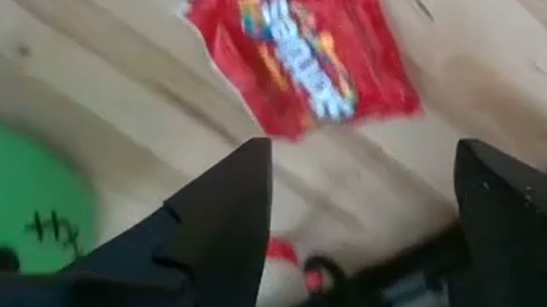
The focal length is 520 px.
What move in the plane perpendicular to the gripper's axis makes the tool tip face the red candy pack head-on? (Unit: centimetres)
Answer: left: 2.5 centimetres; up: 0.7 centimetres
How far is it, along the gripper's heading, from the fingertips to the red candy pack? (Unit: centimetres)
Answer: about 9.5 centimetres
